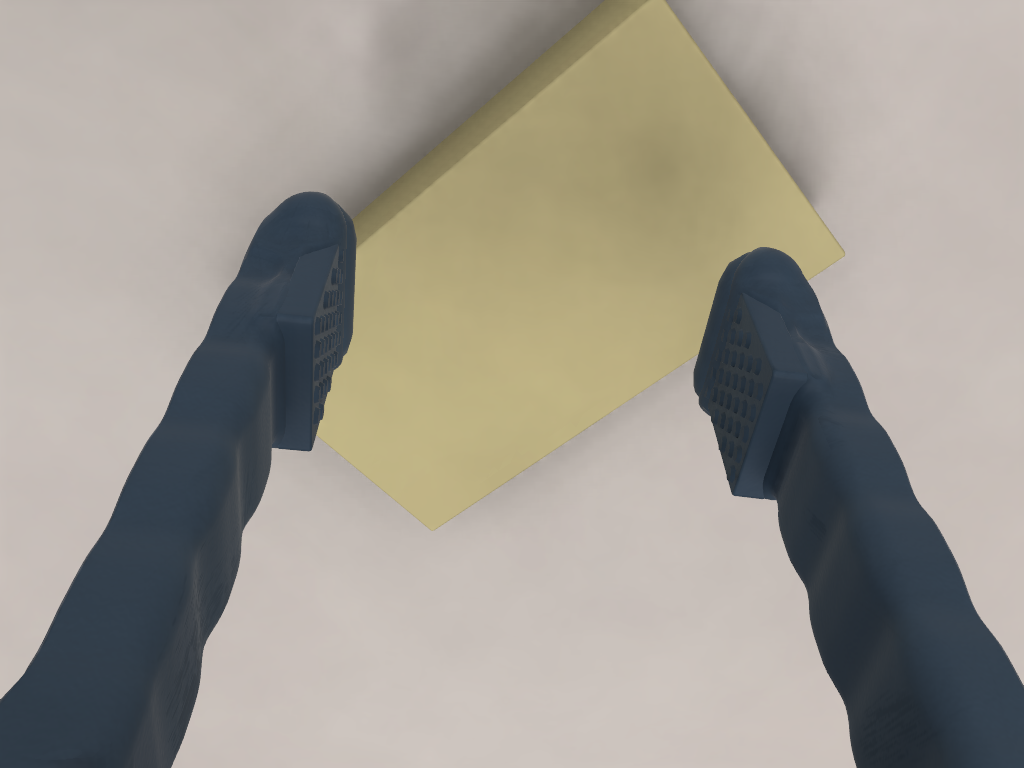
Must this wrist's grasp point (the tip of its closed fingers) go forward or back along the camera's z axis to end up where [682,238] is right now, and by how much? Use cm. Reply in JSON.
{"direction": "forward", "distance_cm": 4.8}

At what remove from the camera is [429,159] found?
0.775 ft

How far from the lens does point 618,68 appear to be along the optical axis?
20.2 centimetres

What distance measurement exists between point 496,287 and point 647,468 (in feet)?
0.327

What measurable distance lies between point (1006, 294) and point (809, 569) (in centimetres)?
17.7

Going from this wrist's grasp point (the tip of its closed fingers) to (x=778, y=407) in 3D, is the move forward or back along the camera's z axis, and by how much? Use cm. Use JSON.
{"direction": "back", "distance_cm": 3.2}

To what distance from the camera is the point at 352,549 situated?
0.320 meters

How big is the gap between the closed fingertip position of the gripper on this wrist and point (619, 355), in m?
0.071

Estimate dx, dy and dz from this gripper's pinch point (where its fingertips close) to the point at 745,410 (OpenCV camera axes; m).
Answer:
(0.035, 0.020, -0.024)

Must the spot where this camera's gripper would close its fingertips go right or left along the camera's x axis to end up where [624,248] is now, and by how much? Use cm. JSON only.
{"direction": "right", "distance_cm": 2.4}

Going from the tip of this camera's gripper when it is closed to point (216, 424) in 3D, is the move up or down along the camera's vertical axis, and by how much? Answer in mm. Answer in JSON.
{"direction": "down", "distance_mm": 20}

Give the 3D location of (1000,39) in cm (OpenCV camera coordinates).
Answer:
(12.1, -8.5, 22.8)

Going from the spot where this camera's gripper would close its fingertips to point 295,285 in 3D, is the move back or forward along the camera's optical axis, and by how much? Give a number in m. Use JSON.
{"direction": "back", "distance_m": 0.032}

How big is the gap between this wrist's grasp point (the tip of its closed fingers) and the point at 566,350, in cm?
6.7

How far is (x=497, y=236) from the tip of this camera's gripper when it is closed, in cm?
5.2

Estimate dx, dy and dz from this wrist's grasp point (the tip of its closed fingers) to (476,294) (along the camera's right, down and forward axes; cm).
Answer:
(-1.3, -0.7, 5.6)

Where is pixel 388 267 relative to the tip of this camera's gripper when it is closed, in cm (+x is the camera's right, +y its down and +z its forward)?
(-3.4, -1.3, 5.2)

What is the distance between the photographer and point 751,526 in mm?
316

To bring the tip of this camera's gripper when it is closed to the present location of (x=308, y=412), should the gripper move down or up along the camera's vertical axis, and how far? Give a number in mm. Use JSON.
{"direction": "down", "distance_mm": 20}

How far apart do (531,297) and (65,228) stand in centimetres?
13.2
